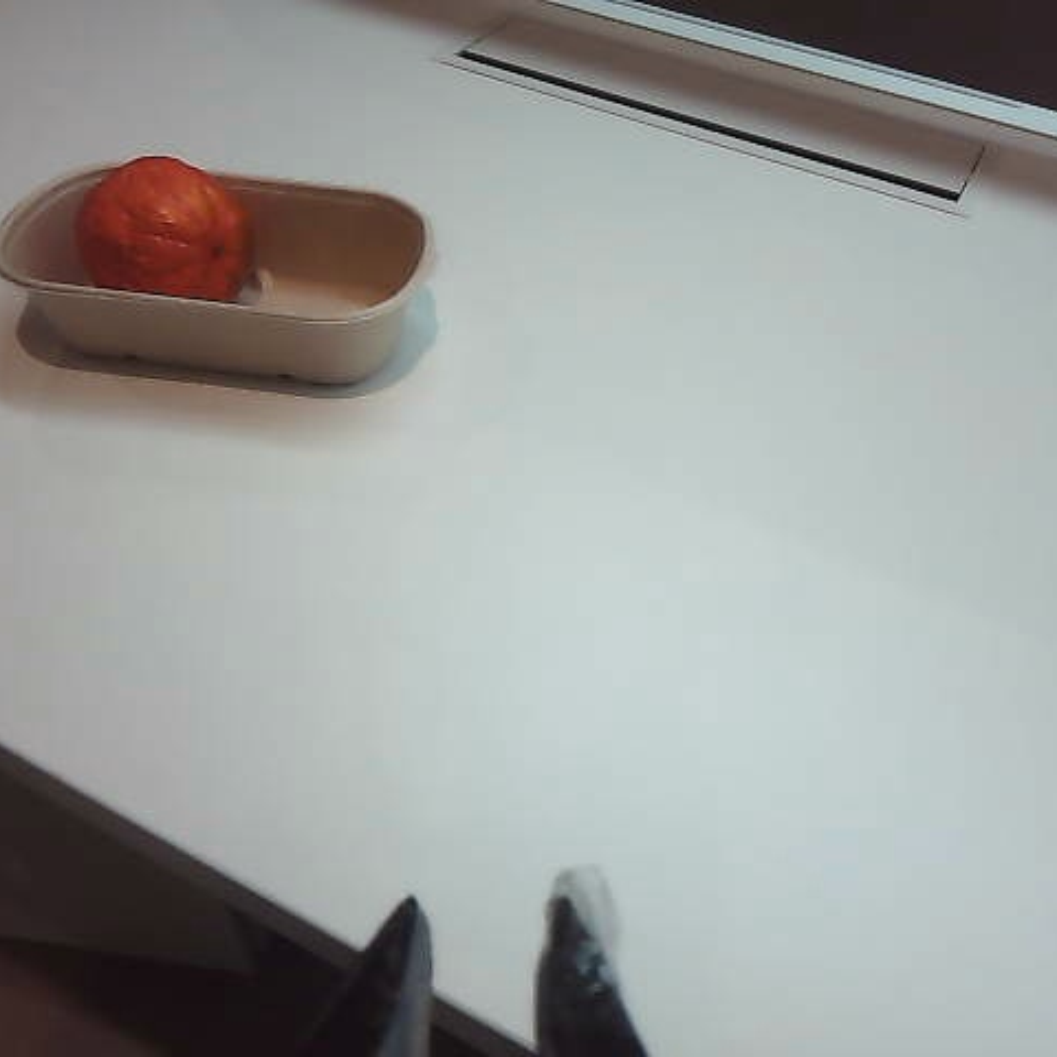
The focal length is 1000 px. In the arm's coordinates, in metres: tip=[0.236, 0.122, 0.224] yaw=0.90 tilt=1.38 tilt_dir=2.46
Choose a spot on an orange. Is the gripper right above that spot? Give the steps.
Orange: pixel (159, 227)
Going straight down, the gripper lands: below the image
Offset right in the image ≈ -0.176 m
Offset up in the image ≈ 0.356 m
Image right, in the arm's axes = (cos(yaw), sin(yaw)) = (cos(0.90), sin(0.90)) = (0.622, 0.783)
Image up, in the arm's axes = (-sin(yaw), cos(yaw)) = (-0.783, 0.622)
Move = offset right * image right + offset up * image up = -0.176 * (0.622, 0.783) + 0.356 * (-0.783, 0.622) = (-0.388, 0.084) m
Goal = tip + move = (0.236, 0.122) + (-0.388, 0.084) = (-0.152, 0.206) m
Length of the move = sqrt((-0.388)^2 + 0.084^2) = 0.397 m
Lined up (within 0.02 m)? 0.397 >= 0.02, so no
